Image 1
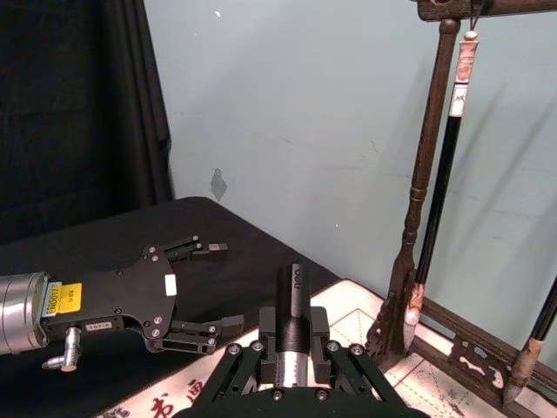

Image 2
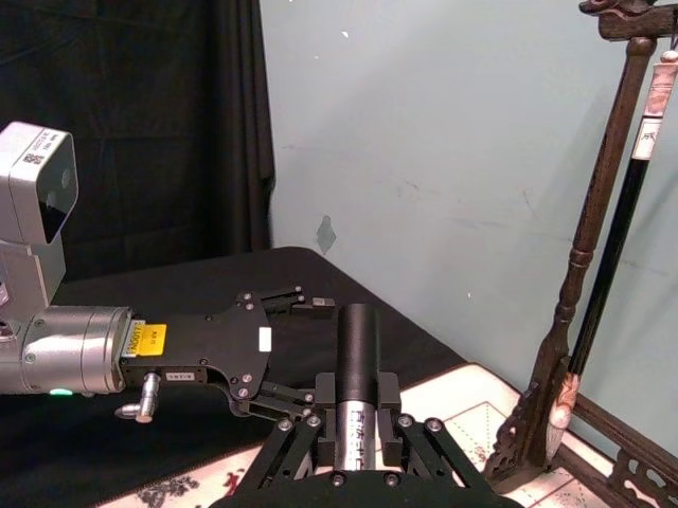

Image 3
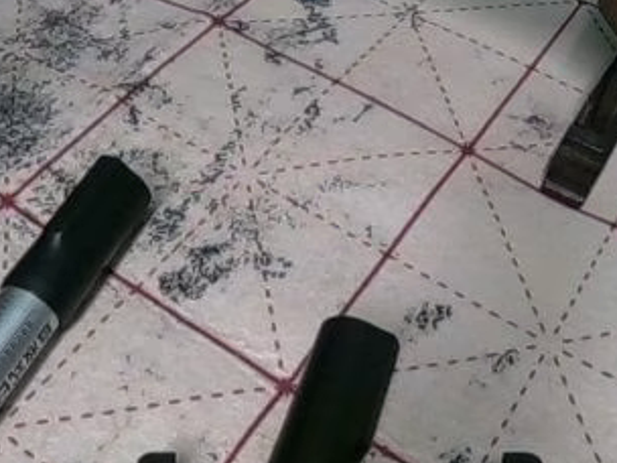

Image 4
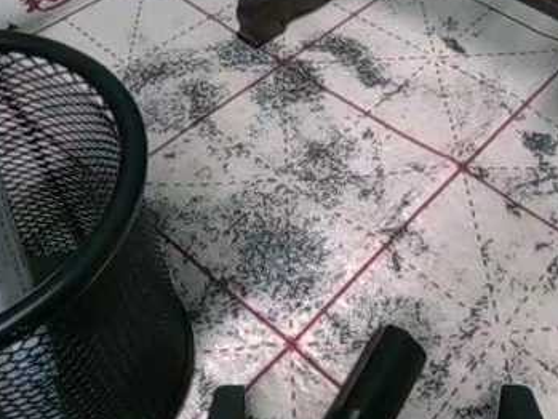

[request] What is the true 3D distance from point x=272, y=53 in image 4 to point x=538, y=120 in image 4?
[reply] roughly 4.8 inches
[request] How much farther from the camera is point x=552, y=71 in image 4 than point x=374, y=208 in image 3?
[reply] 1.7 inches
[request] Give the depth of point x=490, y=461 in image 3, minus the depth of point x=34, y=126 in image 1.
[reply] -21.3 inches
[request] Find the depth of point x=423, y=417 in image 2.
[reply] roughly 15.6 inches
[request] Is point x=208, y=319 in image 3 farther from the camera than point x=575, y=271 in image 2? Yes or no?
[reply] no
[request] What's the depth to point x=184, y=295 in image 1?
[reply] roughly 18.4 inches
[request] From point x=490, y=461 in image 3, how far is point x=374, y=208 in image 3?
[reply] roughly 3.1 inches
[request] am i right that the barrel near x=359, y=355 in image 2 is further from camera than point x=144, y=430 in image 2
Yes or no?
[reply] no
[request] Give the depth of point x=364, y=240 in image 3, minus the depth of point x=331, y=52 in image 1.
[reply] -7.7 inches
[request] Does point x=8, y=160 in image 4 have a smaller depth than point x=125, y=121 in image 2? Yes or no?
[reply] yes
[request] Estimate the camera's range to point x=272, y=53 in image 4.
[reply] roughly 11.4 inches
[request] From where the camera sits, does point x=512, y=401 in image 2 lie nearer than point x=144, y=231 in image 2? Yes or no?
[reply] yes
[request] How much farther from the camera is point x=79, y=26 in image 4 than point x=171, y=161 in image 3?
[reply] 2.6 inches
